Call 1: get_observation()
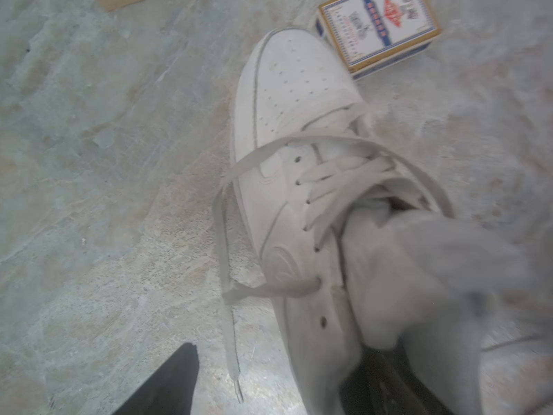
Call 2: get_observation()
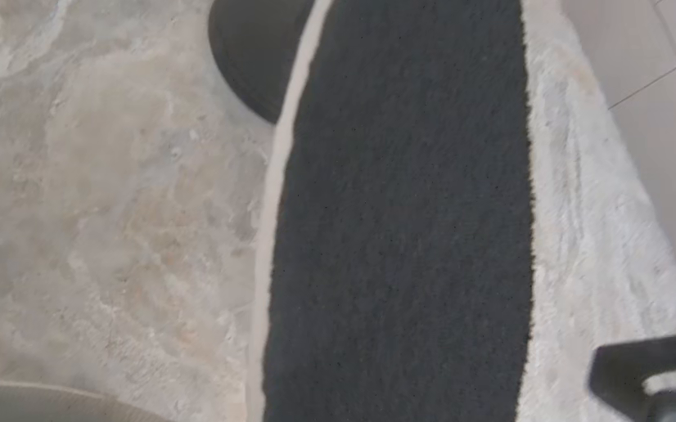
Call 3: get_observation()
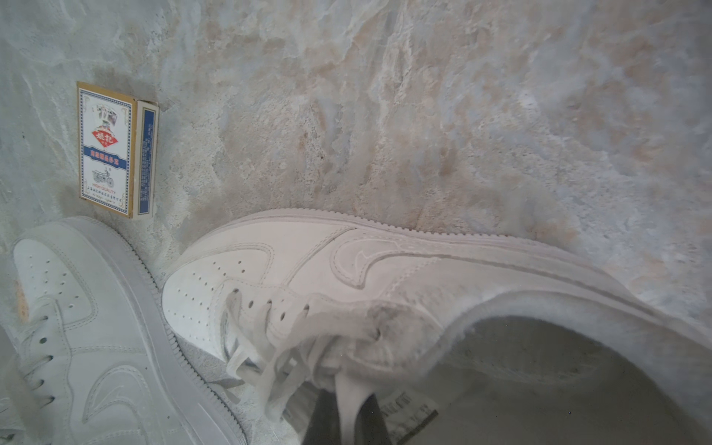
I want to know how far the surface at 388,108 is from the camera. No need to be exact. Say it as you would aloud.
Fifteen centimetres.
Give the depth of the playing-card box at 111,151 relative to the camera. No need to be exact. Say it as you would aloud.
Eighteen centimetres.
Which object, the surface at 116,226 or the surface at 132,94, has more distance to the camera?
The surface at 116,226.
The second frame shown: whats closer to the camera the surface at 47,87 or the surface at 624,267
The surface at 47,87.
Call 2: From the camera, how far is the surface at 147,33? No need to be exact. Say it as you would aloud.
Thirty-three centimetres.
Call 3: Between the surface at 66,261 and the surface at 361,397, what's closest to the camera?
The surface at 361,397.
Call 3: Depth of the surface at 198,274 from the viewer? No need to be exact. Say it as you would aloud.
Sixteen centimetres.
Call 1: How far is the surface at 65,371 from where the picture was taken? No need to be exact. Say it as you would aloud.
Seventeen centimetres.
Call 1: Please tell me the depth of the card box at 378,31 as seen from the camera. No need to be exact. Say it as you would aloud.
Nineteen centimetres.
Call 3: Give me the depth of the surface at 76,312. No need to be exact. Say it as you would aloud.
Eighteen centimetres.
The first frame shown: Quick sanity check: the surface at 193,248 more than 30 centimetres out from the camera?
No.
